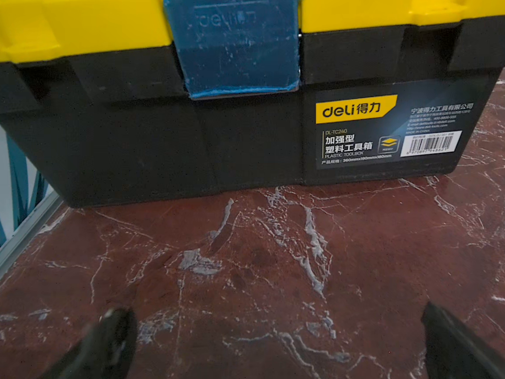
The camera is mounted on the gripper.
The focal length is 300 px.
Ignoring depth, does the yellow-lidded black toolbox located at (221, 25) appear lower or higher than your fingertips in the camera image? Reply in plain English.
In the camera image, the yellow-lidded black toolbox located at (221, 25) appears higher than the fingertips.
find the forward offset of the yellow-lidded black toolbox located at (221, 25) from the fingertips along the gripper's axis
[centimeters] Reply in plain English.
The yellow-lidded black toolbox located at (221, 25) is 9.6 cm ahead.
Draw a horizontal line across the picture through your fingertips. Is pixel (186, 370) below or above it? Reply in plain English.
In the picture, pixel (186, 370) is below the fingertips.
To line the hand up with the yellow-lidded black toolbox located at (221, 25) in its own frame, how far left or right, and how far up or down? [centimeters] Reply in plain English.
The in-plane displacement from the gripper axis to the yellow-lidded black toolbox located at (221, 25) amounts to 2.8 cm left and 7.3 cm up.
